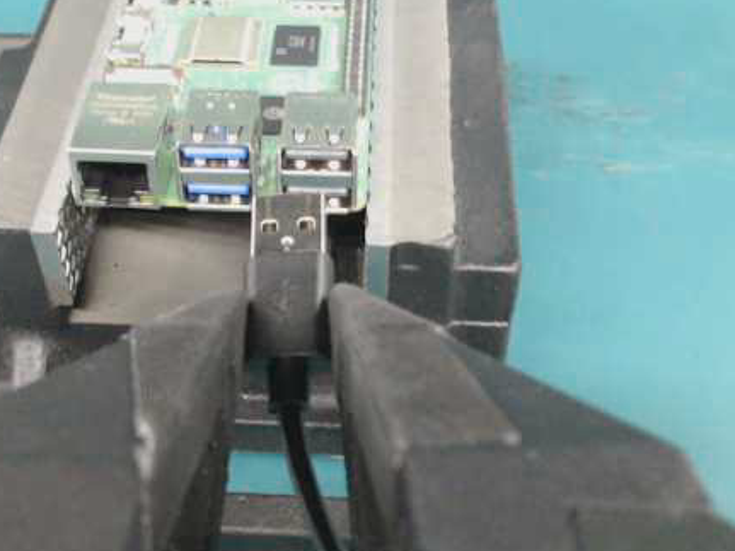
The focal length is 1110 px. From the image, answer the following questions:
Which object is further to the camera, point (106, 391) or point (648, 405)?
point (648, 405)

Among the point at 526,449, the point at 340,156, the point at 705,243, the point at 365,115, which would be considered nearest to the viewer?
the point at 526,449

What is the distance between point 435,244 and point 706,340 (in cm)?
9.1

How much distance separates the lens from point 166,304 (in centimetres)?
22.4

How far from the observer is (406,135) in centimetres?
22.3

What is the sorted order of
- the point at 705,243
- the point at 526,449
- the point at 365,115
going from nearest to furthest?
the point at 526,449 < the point at 365,115 < the point at 705,243

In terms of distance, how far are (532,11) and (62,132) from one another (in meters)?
0.19

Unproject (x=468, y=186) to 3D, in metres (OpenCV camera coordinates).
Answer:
(0.020, -0.018, 0.224)

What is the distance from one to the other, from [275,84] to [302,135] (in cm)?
4.1

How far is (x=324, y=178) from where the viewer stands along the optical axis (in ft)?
0.65

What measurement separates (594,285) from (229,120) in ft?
0.37

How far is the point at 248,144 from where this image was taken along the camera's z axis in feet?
0.64

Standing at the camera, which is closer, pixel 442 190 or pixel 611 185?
pixel 442 190

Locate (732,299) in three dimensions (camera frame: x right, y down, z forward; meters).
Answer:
(0.087, 0.006, 0.272)

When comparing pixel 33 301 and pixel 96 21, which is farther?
pixel 96 21

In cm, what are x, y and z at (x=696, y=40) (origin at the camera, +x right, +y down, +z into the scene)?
(10.1, -7.3, 34.8)

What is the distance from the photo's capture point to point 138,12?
25.0 cm

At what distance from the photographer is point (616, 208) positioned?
0.29 metres

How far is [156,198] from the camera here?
203 mm

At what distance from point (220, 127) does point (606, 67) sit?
17.4cm

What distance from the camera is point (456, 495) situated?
0.08 metres

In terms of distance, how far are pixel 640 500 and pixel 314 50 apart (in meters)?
0.18

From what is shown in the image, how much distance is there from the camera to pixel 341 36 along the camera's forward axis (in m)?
0.25
